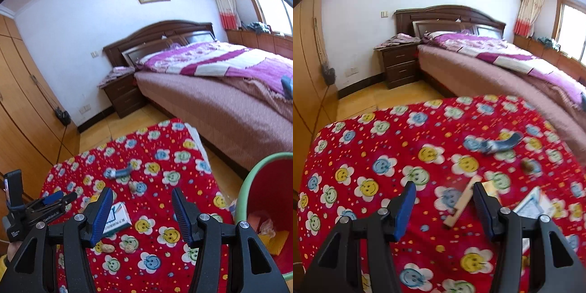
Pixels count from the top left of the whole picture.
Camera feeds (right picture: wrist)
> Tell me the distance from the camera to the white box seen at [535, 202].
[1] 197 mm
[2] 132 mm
2
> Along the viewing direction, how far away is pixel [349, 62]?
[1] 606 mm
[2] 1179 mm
2
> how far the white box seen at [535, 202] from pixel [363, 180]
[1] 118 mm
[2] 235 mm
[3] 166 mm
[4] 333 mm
2
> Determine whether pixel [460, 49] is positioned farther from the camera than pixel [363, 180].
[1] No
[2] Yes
2
